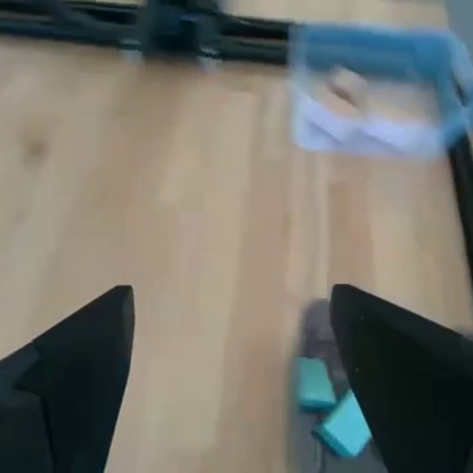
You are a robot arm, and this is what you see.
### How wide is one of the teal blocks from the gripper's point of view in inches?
Approx. 1.1 in.

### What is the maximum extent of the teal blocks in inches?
Approx. 1.7 in.

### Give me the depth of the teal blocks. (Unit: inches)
Approx. 13.0 in.

